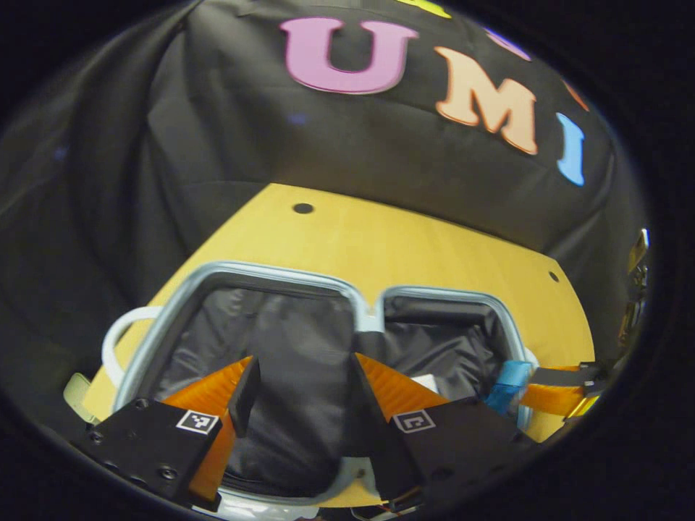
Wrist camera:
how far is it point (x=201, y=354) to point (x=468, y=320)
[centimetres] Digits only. 36.4
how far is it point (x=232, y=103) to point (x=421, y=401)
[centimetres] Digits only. 73.5
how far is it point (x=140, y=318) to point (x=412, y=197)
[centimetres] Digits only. 66.6
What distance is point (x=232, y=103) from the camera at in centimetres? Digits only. 43.0
